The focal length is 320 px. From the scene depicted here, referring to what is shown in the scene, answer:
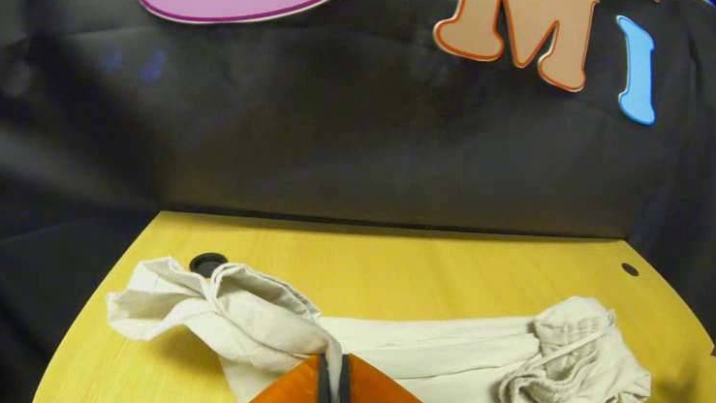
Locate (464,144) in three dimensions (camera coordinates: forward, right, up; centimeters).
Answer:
(43.5, 15.8, 9.7)

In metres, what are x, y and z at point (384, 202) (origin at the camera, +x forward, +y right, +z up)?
(0.471, 0.040, -0.002)

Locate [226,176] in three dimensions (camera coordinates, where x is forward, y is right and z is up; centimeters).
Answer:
(39.7, -18.0, 4.1)

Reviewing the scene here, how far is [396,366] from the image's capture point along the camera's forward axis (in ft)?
0.827

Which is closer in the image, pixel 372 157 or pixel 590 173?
pixel 372 157

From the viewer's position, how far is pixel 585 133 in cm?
46.3

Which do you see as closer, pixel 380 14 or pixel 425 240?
pixel 380 14

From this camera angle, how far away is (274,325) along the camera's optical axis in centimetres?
14.4

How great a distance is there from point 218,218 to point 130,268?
0.569 ft

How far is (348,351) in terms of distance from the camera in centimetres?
26.5

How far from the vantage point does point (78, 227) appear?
0.355 m

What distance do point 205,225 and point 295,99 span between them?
26.4cm

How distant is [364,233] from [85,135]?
46.0 centimetres

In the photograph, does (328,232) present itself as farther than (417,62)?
Yes

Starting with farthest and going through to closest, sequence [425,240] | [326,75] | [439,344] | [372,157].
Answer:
[425,240]
[372,157]
[326,75]
[439,344]

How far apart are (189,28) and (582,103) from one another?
0.619m

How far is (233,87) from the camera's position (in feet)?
1.050

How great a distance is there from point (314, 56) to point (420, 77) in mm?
134

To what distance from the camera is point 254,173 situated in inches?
15.80

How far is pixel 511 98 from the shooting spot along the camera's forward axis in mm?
403

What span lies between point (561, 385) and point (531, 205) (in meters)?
0.408

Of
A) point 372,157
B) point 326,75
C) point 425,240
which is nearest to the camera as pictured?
point 326,75

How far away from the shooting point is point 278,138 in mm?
374
